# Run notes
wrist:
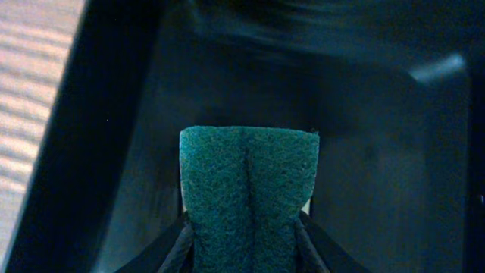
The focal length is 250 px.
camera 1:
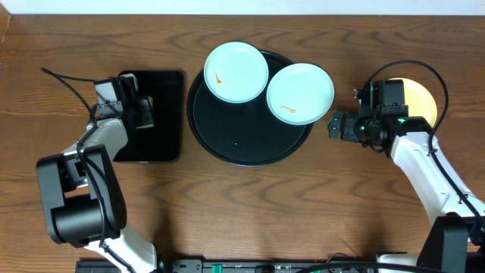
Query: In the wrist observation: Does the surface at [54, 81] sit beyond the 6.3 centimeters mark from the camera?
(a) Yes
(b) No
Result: a
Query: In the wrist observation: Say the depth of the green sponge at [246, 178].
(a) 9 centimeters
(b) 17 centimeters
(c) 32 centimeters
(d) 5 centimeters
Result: a
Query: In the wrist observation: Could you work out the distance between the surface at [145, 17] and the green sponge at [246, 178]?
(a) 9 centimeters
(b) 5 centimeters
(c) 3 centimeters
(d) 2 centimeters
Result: a
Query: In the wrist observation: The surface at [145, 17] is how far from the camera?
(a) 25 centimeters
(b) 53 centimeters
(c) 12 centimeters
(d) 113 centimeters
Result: c
